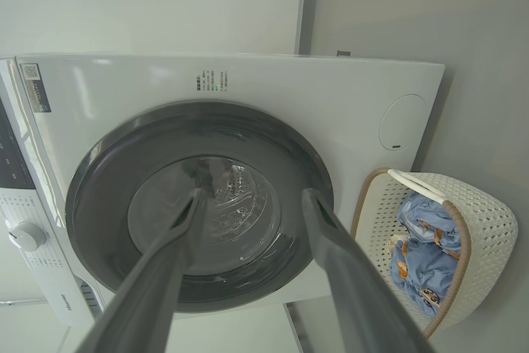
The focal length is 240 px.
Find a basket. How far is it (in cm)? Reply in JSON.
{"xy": [485, 219], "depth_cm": 30.4}
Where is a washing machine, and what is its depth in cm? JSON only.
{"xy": [103, 132], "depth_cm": 36.5}
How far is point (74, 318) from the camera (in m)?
0.58
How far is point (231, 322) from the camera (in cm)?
125.2
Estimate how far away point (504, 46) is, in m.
0.33
